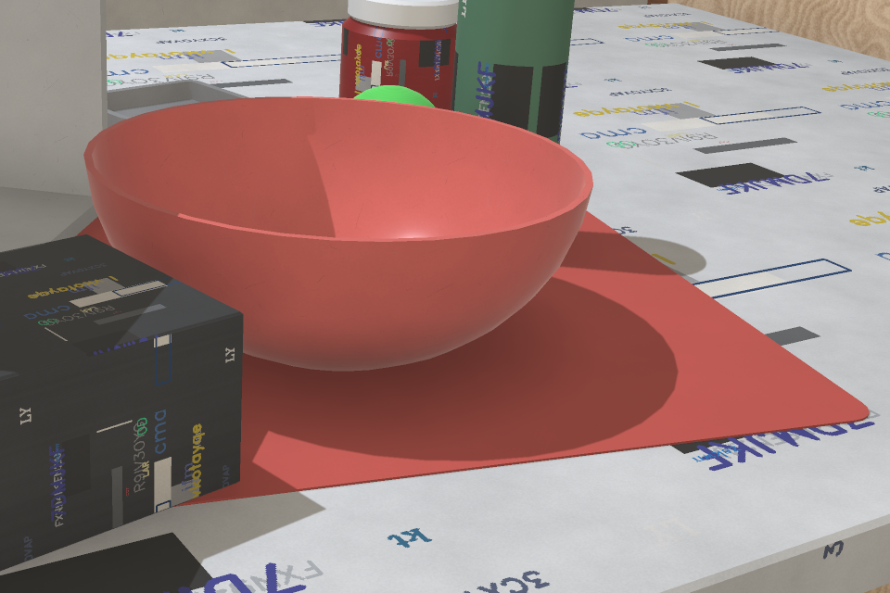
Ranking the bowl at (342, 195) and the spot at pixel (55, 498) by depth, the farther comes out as the bowl at (342, 195).
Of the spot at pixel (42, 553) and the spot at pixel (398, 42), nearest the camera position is the spot at pixel (42, 553).
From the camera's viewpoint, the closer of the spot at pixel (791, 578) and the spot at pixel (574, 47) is the spot at pixel (791, 578).
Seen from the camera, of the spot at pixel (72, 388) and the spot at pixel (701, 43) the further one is the spot at pixel (701, 43).
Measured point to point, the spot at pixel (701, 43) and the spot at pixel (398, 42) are 0.53 m apart.
